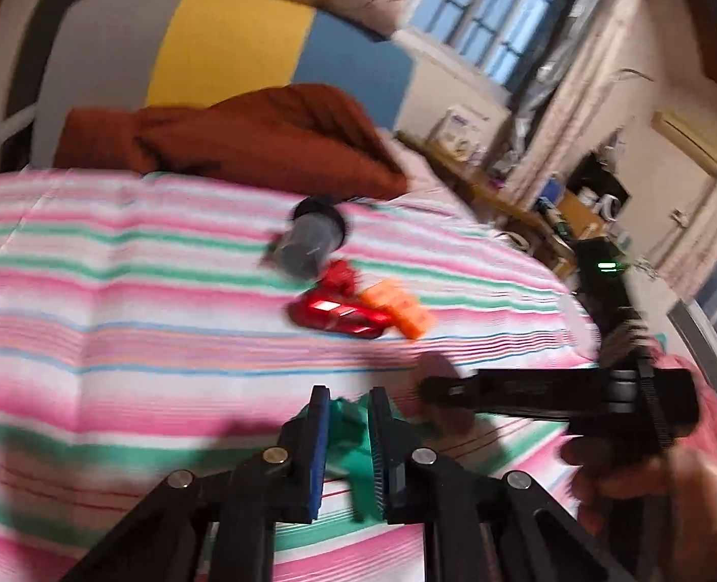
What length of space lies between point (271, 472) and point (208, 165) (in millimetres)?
346

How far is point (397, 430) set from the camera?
0.091m

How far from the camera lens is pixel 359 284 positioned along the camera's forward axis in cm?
29.9

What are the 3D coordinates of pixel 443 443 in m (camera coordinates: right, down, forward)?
(0.063, 0.109, 0.200)

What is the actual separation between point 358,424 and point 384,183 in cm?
34.1

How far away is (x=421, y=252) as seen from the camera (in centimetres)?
41.0

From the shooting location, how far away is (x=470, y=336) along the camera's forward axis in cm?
32.0

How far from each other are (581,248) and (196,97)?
867mm

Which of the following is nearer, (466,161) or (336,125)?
(336,125)

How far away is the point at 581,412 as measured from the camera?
10.1 cm

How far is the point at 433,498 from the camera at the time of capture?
2.35 inches

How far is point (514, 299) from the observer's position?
0.448 m

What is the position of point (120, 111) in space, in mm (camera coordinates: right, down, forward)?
(-293, -235, 257)

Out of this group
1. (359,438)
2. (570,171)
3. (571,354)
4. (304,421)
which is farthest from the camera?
(570,171)

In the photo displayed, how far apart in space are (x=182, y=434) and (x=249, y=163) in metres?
0.298

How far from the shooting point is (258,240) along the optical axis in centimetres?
27.7

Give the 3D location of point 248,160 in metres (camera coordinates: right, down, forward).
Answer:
(-0.126, -0.154, 0.324)

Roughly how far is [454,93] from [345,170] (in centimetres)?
120.6

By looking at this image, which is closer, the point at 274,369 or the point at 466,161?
the point at 274,369

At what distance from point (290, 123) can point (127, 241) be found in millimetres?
361

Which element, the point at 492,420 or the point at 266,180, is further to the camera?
the point at 266,180

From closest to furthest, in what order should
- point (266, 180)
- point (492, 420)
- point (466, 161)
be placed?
point (492, 420), point (266, 180), point (466, 161)

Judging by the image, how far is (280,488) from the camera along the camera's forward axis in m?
0.064
